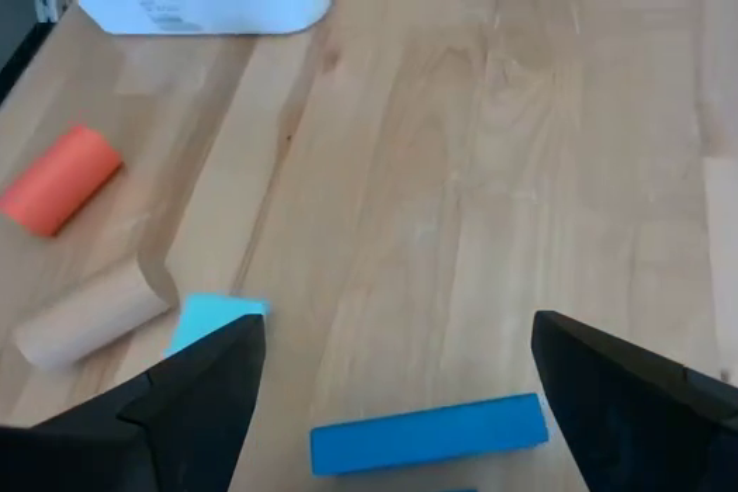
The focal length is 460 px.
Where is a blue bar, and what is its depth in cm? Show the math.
Location: (429, 435)
Endpoints: (311, 454), (544, 418)
Size in the image = sqrt((544 - 311)^2 + (454 - 418)^2) = 236 px
Actual size ≈ 7.6 cm
Distance from the camera = focal length * actual size / size in the image = 460 * 7.6 / 236 = 14.8 cm
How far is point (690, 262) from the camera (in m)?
0.171
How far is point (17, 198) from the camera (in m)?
0.228
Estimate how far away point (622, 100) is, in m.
0.209
